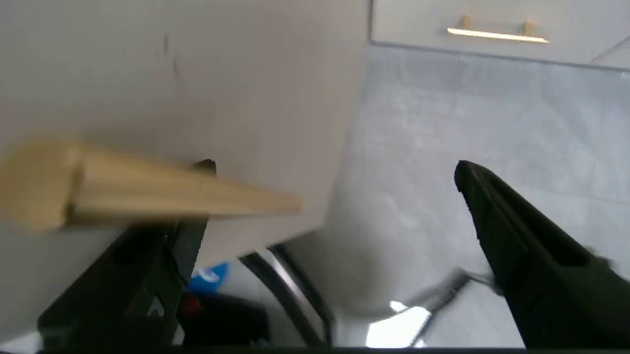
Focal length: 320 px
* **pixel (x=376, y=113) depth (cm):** 75.2
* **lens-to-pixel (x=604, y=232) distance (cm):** 66.3
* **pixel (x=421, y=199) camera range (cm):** 71.7
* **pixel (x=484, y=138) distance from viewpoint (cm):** 71.2
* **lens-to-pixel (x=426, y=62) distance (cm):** 74.6
